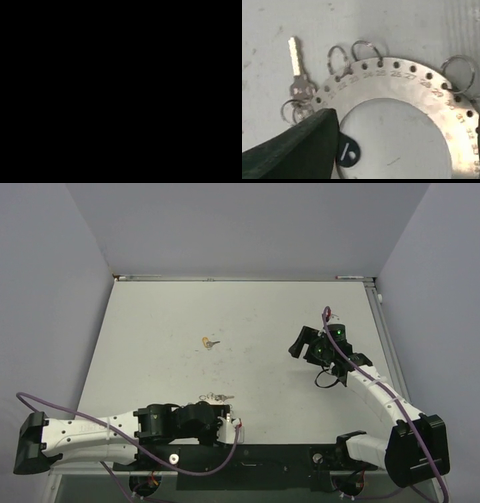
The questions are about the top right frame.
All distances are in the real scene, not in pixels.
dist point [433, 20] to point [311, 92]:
10.6 cm.
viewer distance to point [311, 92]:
27.9 cm.
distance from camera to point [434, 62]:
23.1 cm.
